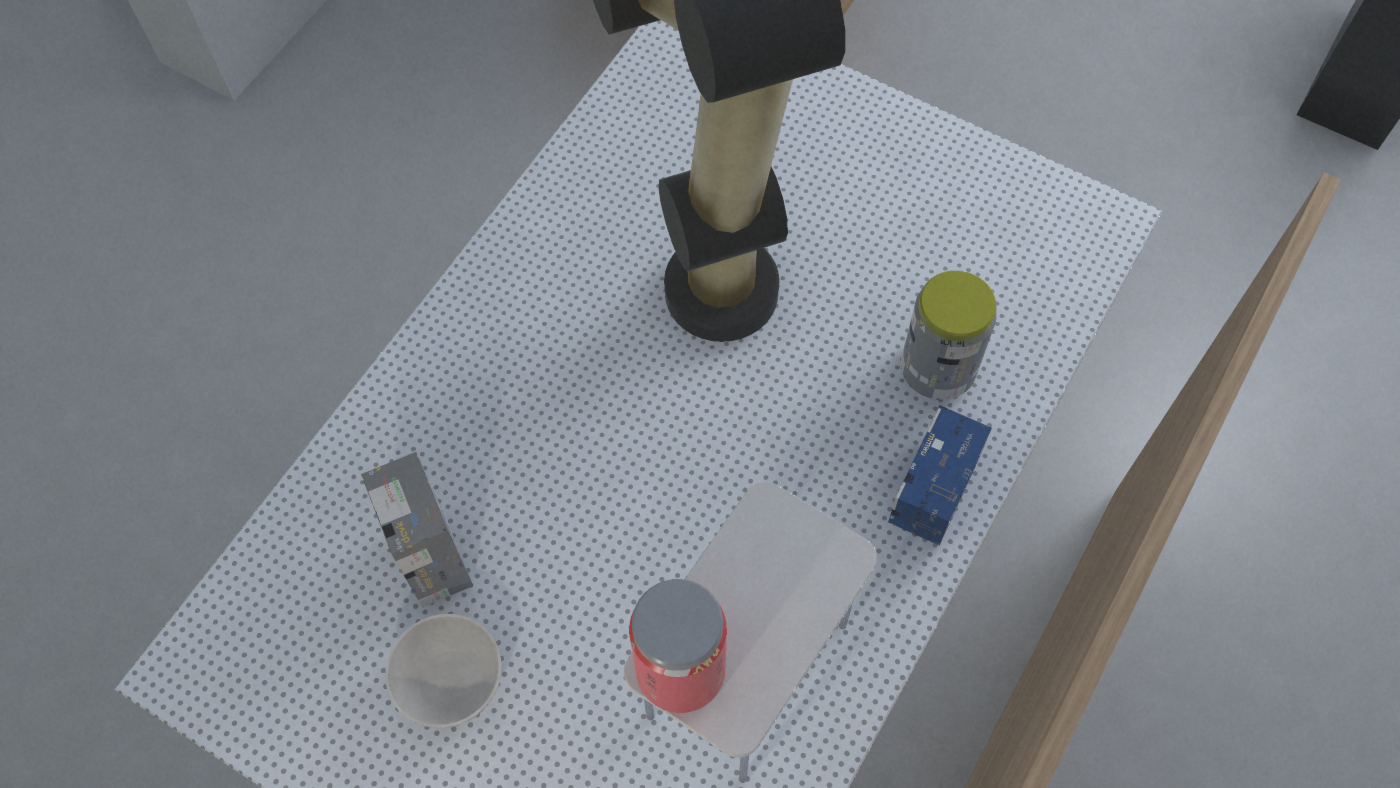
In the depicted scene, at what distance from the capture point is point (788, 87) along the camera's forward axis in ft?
4.085

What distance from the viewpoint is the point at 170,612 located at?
7.668 ft

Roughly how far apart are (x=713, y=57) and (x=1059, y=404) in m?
1.523

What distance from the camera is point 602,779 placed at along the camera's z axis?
146.5 centimetres

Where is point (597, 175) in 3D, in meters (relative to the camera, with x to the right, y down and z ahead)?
(-0.129, -0.276, 1.801)

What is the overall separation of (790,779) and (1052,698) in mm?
282

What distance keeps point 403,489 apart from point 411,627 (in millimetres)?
160

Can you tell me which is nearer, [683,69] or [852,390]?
[852,390]

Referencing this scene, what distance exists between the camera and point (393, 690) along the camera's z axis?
4.822ft

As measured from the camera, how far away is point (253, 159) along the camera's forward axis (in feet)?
8.993

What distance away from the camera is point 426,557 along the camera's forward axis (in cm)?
144.1

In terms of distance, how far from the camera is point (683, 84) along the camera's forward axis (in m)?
1.864

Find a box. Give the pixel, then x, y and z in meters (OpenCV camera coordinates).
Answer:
(939, 475), at (0.258, 0.088, 1.535)

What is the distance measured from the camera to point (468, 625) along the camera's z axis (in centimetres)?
150.2

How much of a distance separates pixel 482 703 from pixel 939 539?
52.0 centimetres

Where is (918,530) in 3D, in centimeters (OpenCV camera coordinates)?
(24.0, 15.0, 156.7)

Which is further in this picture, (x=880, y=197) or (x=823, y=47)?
(x=880, y=197)

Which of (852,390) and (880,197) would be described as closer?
(852,390)
